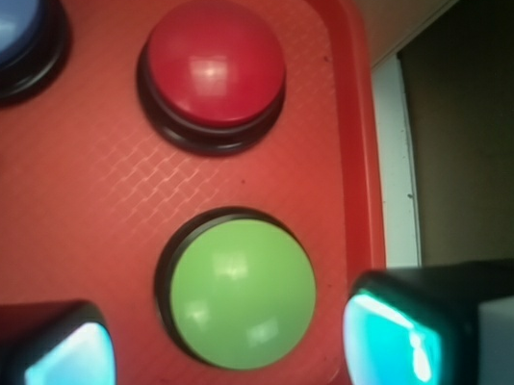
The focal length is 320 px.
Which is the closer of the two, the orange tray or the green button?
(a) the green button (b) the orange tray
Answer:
(a) the green button
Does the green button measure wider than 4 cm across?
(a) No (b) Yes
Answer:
(b) Yes
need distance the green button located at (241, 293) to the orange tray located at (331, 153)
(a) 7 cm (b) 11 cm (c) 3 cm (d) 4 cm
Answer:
(b) 11 cm
